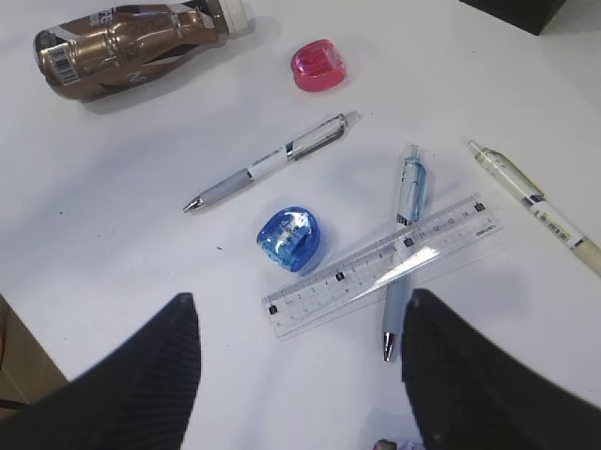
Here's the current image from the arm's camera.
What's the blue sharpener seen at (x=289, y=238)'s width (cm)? about 3.8 centimeters
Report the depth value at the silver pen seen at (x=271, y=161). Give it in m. about 0.342 meters
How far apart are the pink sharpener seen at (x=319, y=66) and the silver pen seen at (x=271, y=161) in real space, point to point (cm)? about 8.7 centimeters
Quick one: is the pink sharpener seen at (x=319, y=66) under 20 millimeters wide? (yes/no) no
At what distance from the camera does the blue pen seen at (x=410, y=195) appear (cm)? about 31.5 centimeters
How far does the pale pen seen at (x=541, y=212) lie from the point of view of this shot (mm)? about 298 millimeters
